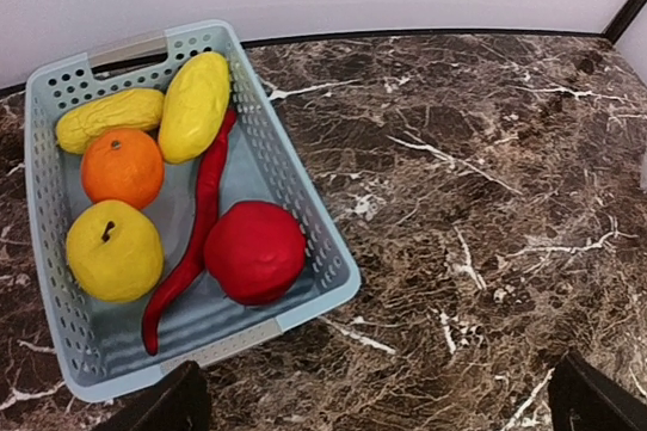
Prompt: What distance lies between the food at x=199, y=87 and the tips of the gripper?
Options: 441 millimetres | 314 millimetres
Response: 314 millimetres

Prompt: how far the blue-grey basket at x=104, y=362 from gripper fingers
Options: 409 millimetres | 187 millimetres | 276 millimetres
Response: 276 millimetres

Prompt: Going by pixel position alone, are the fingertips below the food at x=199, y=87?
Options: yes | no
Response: yes

